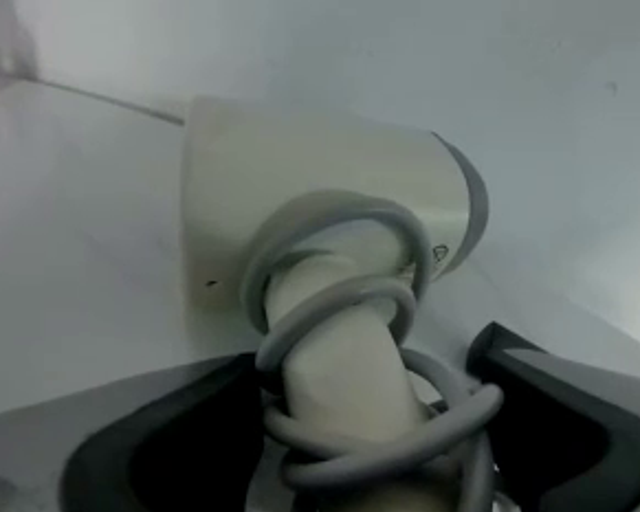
The image puts the hair dryer @ (315, 216) at a depth of 10.7 cm.
The 3D distance between the hair dryer @ (315, 216) and the spot at (256, 93) comes to 14.4 cm.
Ranking the spot at (139, 297) and the spot at (341, 51) by depth, the farther comes out as the spot at (341, 51).
The 3D distance between the spot at (95, 249) and the spot at (394, 385) comes to 13.0 cm.
Looking at the spot at (394, 385) and the spot at (594, 201), what sits nearer the lens is the spot at (394, 385).
From the viewpoint of this photo, the spot at (256, 93) is 20.6 cm away.
In this image, the depth of the spot at (95, 249) is roughly 13.4 cm.
